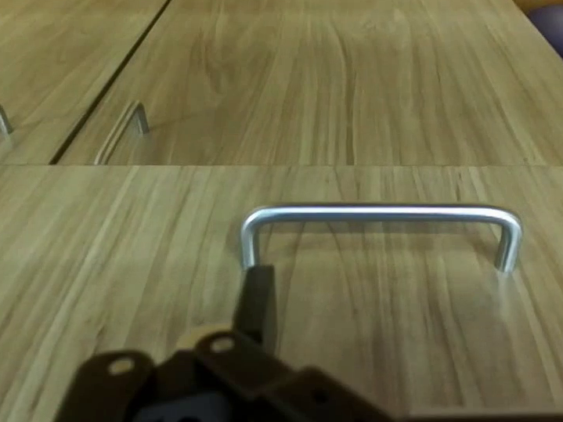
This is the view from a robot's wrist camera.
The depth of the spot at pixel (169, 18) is 26.9 in.
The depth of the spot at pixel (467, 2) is 28.3 in.
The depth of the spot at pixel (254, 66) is 22.5 in.
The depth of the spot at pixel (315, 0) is 28.8 in.
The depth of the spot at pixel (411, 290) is 8.8 in.
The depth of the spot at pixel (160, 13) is 27.7 in.
